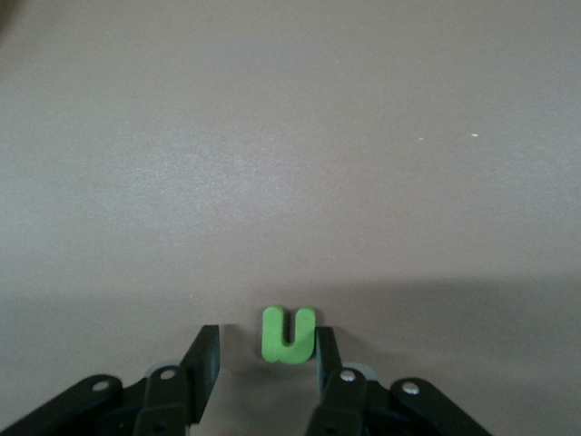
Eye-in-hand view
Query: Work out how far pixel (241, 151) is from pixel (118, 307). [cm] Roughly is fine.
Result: around 10 centimeters
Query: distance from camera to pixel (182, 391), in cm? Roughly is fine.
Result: around 11 centimeters
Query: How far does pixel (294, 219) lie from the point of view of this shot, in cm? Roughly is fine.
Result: around 16 centimeters
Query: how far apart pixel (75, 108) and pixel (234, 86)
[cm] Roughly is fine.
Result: around 8 centimeters
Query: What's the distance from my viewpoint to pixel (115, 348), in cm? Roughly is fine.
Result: around 17 centimeters
